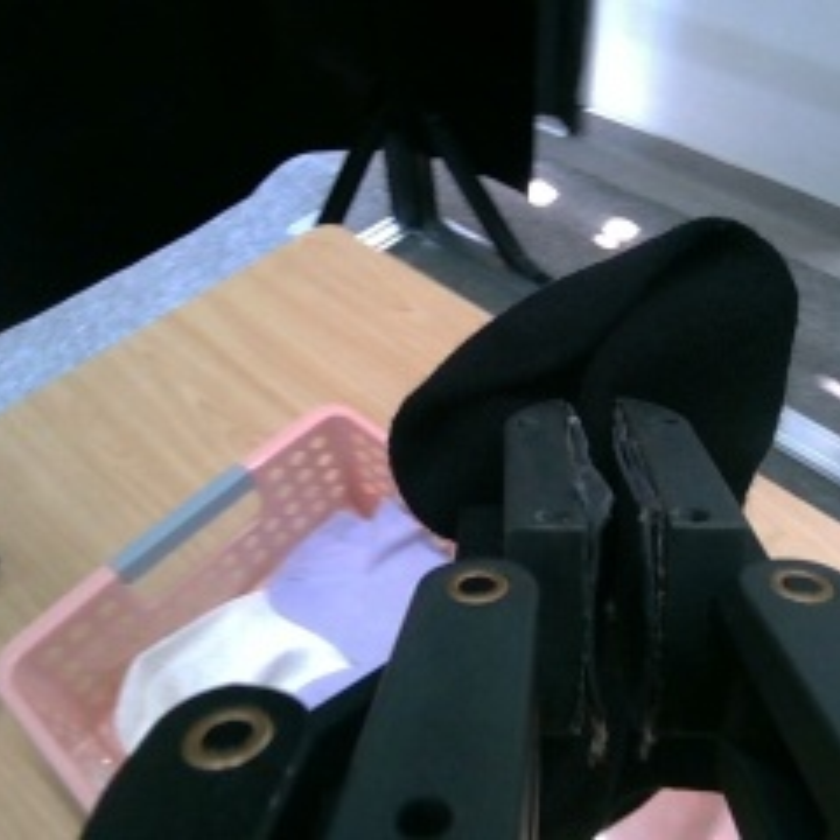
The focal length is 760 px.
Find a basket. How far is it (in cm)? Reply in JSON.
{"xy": [316, 474], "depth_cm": 44.7}
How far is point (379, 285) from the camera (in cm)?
62.4
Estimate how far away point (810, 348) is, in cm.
144.3
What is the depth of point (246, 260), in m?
1.625
